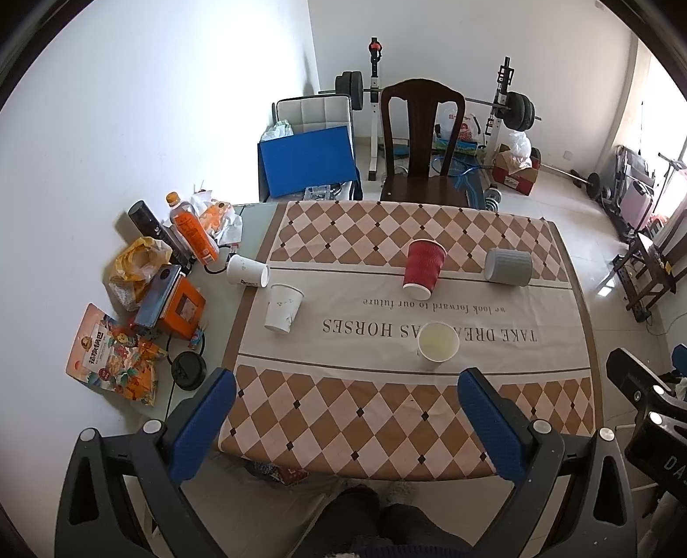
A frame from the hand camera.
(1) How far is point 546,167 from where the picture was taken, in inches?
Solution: Approximately 79.5 in.
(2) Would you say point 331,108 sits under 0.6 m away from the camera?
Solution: No.
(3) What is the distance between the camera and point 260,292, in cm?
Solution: Close to 61.3 cm.
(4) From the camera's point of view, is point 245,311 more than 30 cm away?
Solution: Yes.
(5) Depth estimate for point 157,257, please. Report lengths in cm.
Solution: Point 157,257 sits about 51.9 cm away.
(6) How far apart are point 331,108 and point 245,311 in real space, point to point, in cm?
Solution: They're about 112.3 cm apart.
